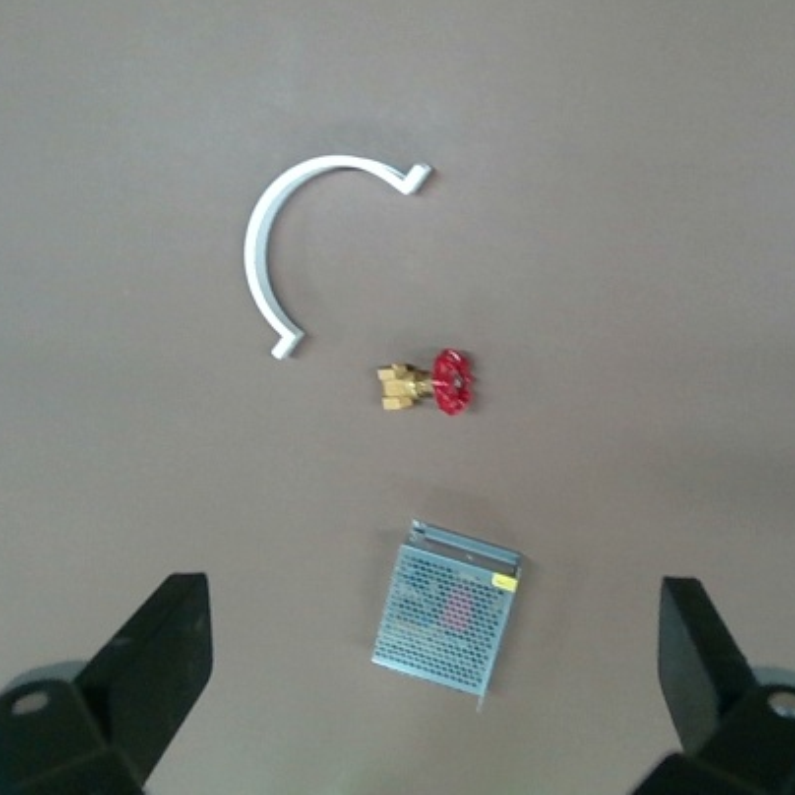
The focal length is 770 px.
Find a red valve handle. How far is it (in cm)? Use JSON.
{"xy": [451, 370], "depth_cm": 59.8}
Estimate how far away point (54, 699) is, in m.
0.11
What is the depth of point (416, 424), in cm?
64.6
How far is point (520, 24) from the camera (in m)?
0.59
